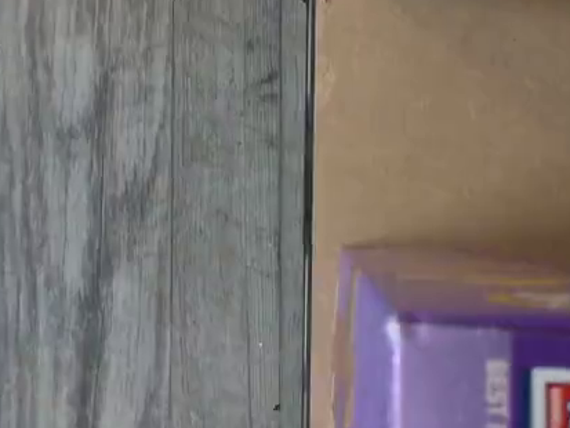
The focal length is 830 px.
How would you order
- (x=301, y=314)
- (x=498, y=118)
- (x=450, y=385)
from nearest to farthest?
(x=450, y=385)
(x=498, y=118)
(x=301, y=314)

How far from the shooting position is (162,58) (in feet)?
1.19

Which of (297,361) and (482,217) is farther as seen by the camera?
(297,361)

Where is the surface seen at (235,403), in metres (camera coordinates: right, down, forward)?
(-0.021, 0.082, 0.362)

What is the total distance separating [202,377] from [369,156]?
13.2 centimetres

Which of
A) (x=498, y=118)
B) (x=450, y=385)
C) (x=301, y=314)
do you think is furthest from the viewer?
(x=301, y=314)

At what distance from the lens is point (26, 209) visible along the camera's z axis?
365mm

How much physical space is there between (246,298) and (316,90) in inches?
4.31

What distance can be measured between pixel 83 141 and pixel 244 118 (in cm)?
7.1

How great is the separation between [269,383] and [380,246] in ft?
0.33

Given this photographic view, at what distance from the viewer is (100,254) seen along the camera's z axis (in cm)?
36.5

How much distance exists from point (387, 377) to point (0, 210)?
30.4cm

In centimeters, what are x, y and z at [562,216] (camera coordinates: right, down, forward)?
(9.6, 0.1, 28.6)

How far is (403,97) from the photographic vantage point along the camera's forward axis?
0.29m

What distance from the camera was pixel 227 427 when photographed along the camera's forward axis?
0.36m

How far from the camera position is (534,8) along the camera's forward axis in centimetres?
28.6

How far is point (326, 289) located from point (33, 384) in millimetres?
150

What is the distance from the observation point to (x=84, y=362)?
0.36 metres

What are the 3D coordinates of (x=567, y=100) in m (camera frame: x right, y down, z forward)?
(0.098, -0.039, 0.286)

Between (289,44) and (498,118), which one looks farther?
(289,44)

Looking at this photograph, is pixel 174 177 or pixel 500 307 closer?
pixel 500 307

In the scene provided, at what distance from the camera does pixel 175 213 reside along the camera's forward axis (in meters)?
0.36

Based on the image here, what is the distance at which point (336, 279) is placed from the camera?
0.29 m
